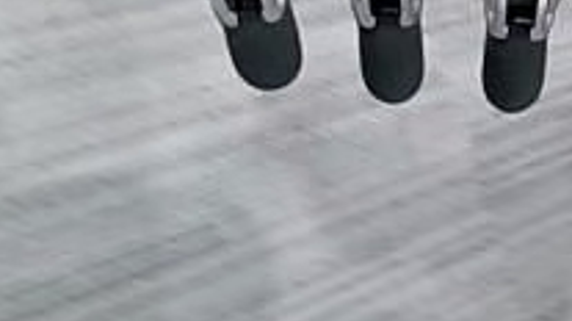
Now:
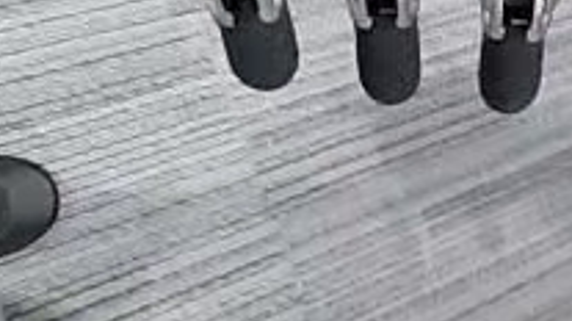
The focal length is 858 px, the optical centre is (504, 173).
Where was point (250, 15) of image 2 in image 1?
on the gripper
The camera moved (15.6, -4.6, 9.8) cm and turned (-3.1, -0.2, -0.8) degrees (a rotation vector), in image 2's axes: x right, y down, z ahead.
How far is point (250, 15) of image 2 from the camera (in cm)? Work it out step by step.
Match in image 1: it moves with the camera, so can't triangulate
Estimated depth ≈ 16.0 cm
